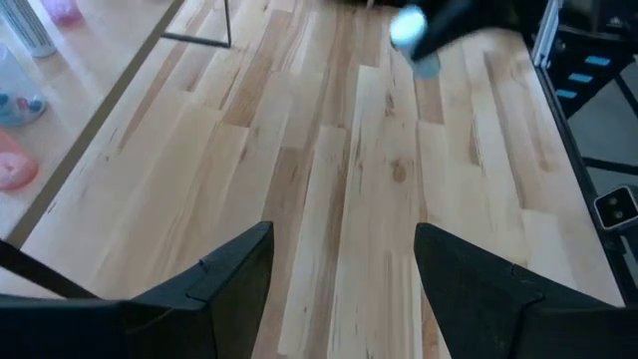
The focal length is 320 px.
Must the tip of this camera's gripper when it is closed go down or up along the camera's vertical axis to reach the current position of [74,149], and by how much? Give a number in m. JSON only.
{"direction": "up", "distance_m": 0.040}

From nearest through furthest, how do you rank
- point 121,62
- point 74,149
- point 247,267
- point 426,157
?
point 247,267 < point 74,149 < point 121,62 < point 426,157

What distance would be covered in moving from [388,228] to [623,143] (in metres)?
1.882

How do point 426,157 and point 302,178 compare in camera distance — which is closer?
point 302,178

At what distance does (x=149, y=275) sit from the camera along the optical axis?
304 millimetres

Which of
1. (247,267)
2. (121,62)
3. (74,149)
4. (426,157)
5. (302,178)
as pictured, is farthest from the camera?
(426,157)

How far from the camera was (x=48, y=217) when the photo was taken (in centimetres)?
32.1

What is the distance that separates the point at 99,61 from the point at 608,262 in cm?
55.4

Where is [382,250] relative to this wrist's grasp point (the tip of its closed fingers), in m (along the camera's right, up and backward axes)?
(0.056, -0.055, -0.239)

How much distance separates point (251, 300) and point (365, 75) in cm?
47.6

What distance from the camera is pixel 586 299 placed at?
0.060 metres

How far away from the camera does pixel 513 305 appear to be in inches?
2.37

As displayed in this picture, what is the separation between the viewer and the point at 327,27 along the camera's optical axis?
1.857 feet

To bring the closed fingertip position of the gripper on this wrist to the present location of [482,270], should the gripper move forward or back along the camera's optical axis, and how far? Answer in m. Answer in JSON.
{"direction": "back", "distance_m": 0.038}

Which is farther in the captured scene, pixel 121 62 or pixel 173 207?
pixel 173 207

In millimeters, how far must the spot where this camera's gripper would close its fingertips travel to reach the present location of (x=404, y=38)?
220

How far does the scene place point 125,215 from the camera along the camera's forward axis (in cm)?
33.3

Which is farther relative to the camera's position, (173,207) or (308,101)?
(308,101)

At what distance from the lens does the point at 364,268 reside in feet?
1.101

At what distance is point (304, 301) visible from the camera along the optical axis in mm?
310

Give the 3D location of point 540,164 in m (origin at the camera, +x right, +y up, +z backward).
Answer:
(0.307, 0.025, -0.446)

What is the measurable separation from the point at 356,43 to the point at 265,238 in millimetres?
529

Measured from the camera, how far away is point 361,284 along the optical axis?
0.326 m

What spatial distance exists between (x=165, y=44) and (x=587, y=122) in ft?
6.495

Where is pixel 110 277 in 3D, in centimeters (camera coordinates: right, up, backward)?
(-19.7, -8.9, -29.8)

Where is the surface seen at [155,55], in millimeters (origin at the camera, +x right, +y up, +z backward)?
(-244, 187, -472)

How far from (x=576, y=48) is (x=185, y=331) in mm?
847
